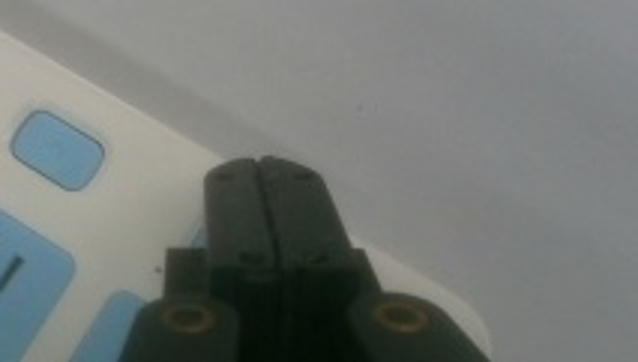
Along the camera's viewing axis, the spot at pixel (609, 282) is 6.5 inches out.
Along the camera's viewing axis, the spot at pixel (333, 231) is 3.6 inches out.
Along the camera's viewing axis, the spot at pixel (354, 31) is 6.6 inches out.
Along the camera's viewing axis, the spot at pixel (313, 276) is 3.2 inches out.
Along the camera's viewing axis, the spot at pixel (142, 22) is 6.3 inches out.
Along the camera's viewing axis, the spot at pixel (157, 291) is 4.7 inches out.
